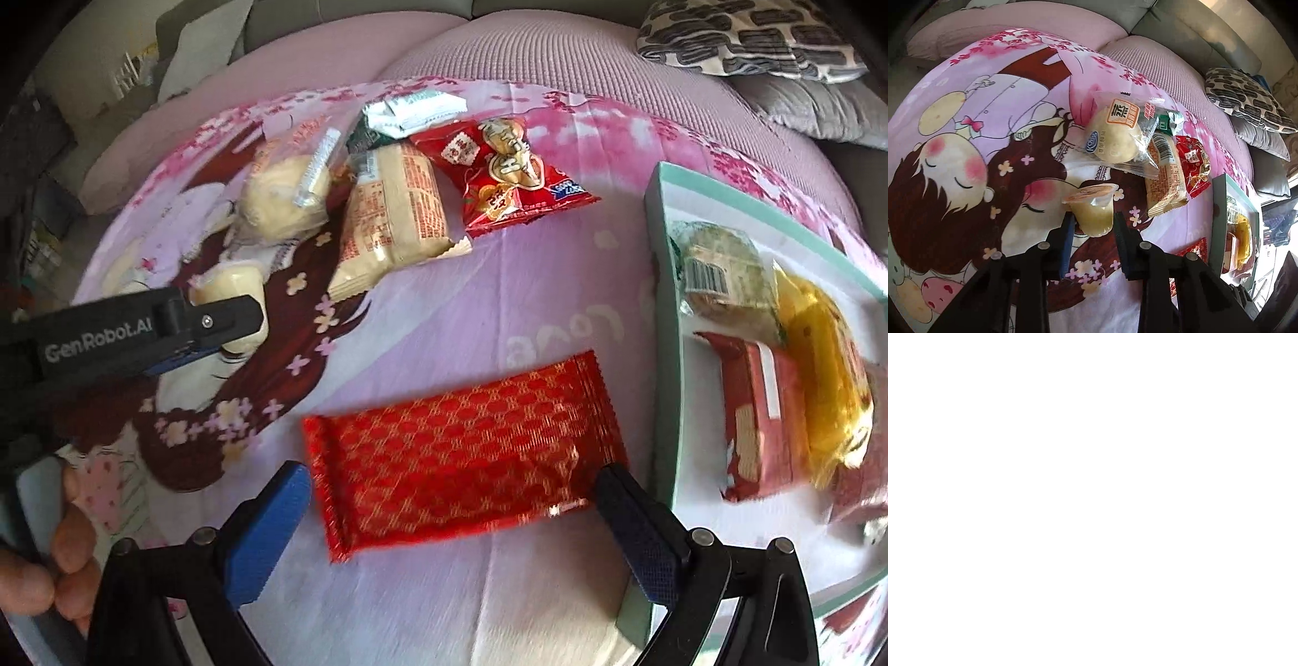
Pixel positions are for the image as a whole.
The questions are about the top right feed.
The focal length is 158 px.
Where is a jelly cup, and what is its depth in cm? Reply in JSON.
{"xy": [1093, 209], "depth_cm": 11.3}
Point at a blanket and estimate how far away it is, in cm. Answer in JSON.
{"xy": [965, 153], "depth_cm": 10.7}
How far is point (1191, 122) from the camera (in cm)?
26.2
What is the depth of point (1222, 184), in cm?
19.8
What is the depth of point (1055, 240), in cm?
8.3
